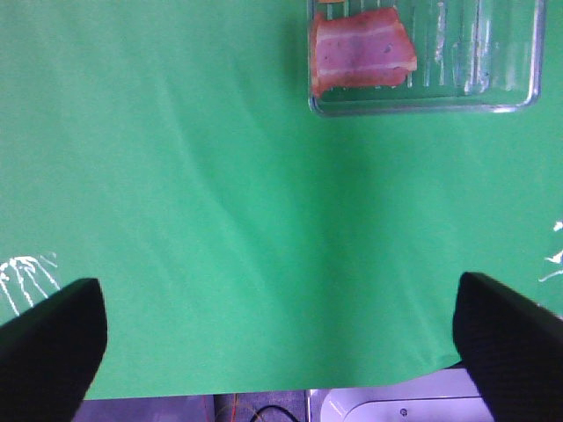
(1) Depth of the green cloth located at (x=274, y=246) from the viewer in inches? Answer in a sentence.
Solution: The depth is 12.7 inches.
